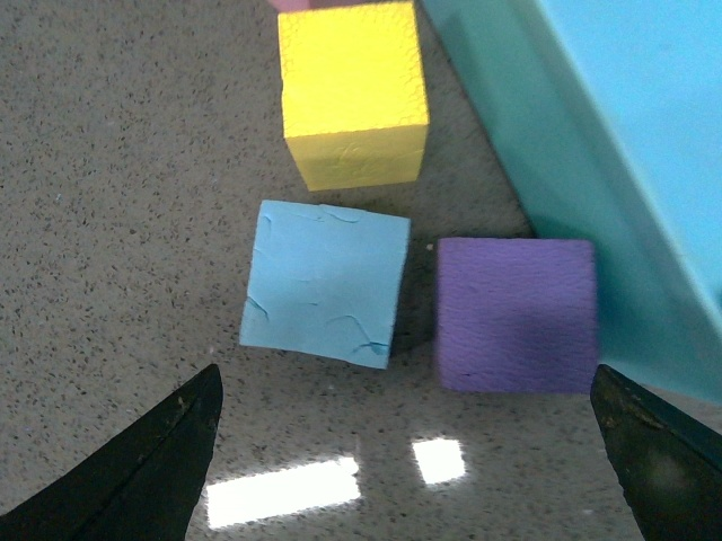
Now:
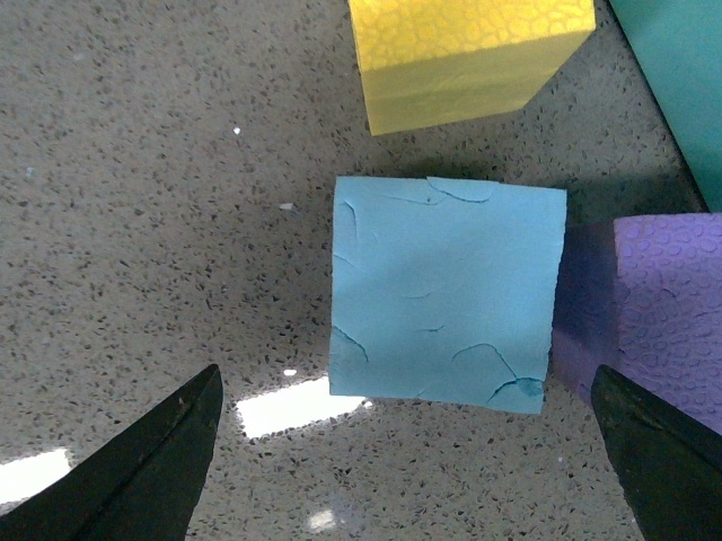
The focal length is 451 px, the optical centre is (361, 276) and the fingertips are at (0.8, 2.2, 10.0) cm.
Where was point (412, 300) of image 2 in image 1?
[302, 282]
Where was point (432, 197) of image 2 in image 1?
[322, 217]
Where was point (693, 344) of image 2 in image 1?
[489, 324]
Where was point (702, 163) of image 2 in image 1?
[538, 225]
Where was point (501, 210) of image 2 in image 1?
[366, 228]
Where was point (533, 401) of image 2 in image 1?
[379, 359]
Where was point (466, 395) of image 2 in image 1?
[333, 350]
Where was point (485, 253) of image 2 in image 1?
[353, 255]
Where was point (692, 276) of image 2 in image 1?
[488, 279]
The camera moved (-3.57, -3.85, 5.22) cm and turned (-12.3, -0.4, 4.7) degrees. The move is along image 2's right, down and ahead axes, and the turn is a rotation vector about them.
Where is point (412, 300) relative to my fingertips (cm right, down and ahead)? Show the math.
Match in image 1: (302, 282)
Lens distortion: small
Without the rotation = (302, 282) rotated by (12.3, 0.4, -4.7) degrees = (301, 189)
Disparity in x = 301 - 412 = -111 px
Pixels from centre = 301 - 361 = -60 px
Depth = (focal length × move right - pixels from centre × move ahead) / disparity = (451 × (-3.57) - (-60) × 5.22) / (-111) = (-1610.07 - (-313.2)) / (-111) = -1296.87 / (-111) = 11.7 cm
Right of the camera = (x - centre x) × depth / focal length = (412 - 361) × 11.7 / 451 = 1.3 cm
Down from the camera = (y - centre y) × depth / focal length = (300 - 276) × 11.7 / 451 = 0.6 cm
From the fingertips = (right, down, depth) - fingertips = (1.3, 0.6, 11.7) - (0.8, 2.2, 10.0) = (0.5, -1.6, 1.7) cm
Between the fingers? no
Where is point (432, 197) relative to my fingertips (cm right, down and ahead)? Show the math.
Match in image 1: (322, 217)
Lens distortion: small
Without the rotation = (322, 217) rotated by (12.3, 0.4, -4.7) degrees = (314, 118)
Disparity in x = 314 - 432 = -118 px
Pixels from centre = 314 - 361 = -47 px
Depth = (focal length × move right - pixels from centre × move ahead) / disparity = (451 × (-3.57) - (-47) × 5.22) / (-118) = (-1610.07 - (-245.34)) / (-118) = -1364.73 / (-118) = 11.6 cm
Right of the camera = (x - centre x) × depth / focal length = (432 - 361) × 11.6 / 451 = 1.8 cm
Down from the camera = (y - centre y) × depth / focal length = (197 - 276) × 11.6 / 451 = -2.0 cm
From the fingertips = (right, down, depth) - fingertips = (1.8, -2.0, 11.6) - (0.8, 2.2, 10.0) = (1.0, -4.2, 1.6) cm
Between the fingers? no
